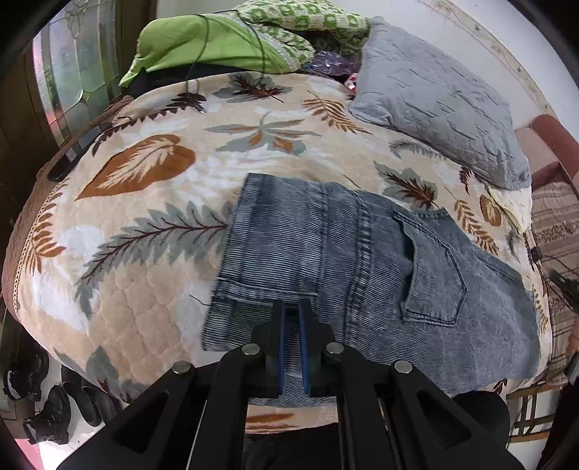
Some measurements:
Give me the range from the camera to the grey quilted pillow located at (434, 109). Give it in cm. -> 36.5 cm
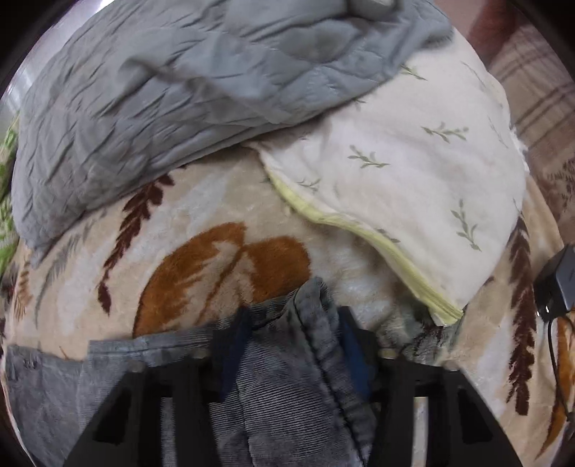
Give me the range from the camera to the grey quilted pillow located at (151, 89). Give it in cm. -> 9.9 cm
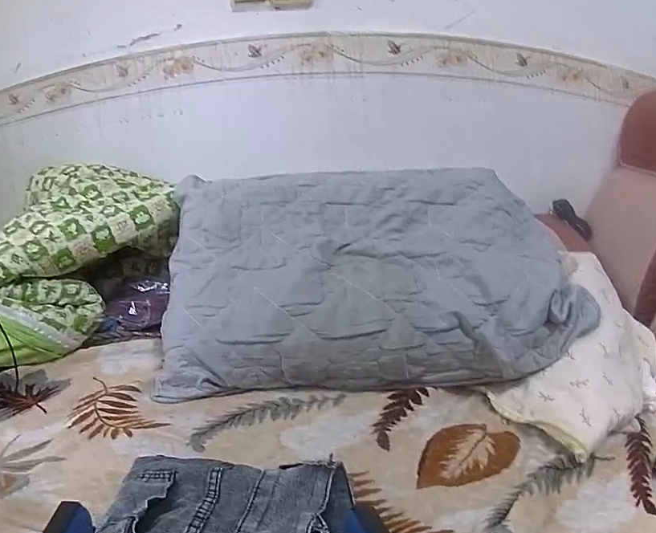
Give me the range from the camera to the grey pillow located at (356, 287). Give it in cm. -> 69.2 cm
